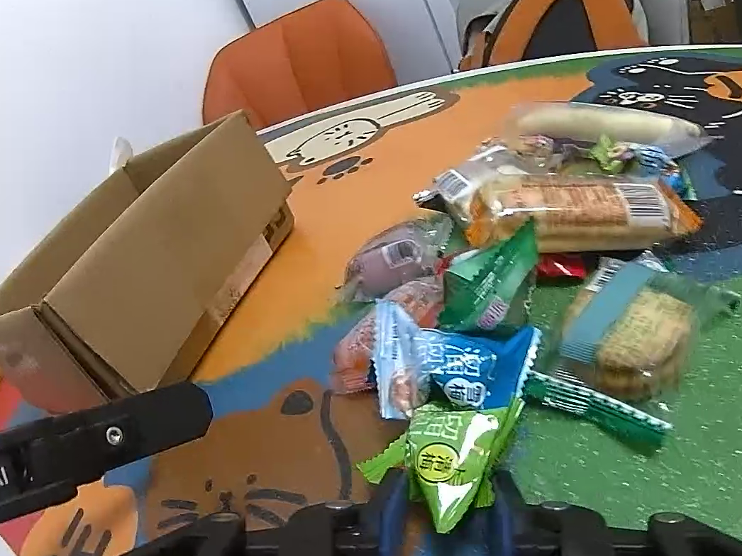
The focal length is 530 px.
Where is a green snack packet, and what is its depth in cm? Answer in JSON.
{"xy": [488, 285], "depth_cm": 18.7}
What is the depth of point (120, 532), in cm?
21.7
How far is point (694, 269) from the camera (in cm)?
21.7
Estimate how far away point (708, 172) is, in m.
0.27
